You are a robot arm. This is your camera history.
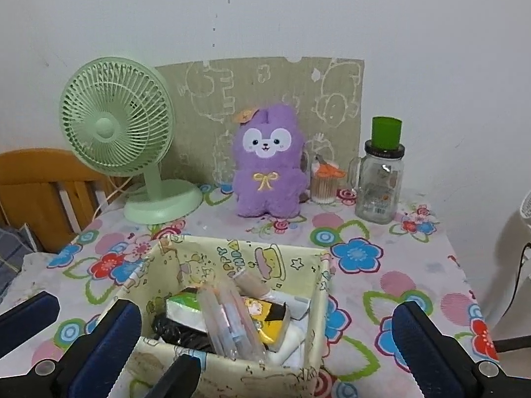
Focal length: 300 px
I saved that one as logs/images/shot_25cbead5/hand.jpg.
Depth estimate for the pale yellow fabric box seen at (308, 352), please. 22 centimetres
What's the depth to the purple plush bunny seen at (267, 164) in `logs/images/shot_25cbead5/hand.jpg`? 53 centimetres
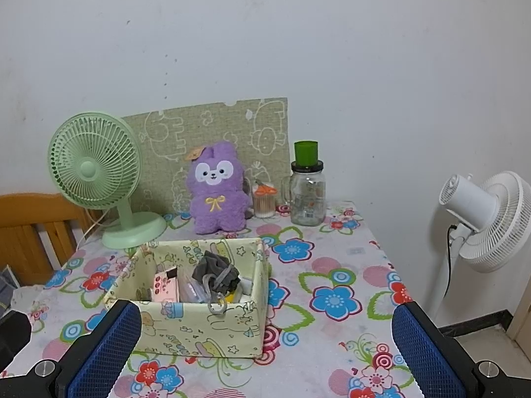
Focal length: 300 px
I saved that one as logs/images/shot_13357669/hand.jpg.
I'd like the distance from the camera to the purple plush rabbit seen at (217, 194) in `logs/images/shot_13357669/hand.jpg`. 67 centimetres
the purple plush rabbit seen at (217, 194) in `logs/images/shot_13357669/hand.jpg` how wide 12 centimetres
